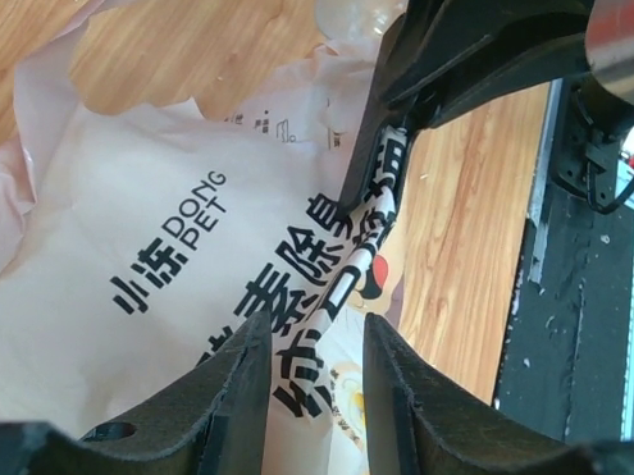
How far off is the surface at x=470, y=315 from whoever took this picture?
Answer: 393 mm
What's the straight distance from the surface at x=498, y=237 over to the surface at x=40, y=65?
Answer: 347 mm
Is the distance from the camera to the surface at x=123, y=357 smaller than the distance from the camera to the surface at x=550, y=170? Yes or no?
Answer: yes
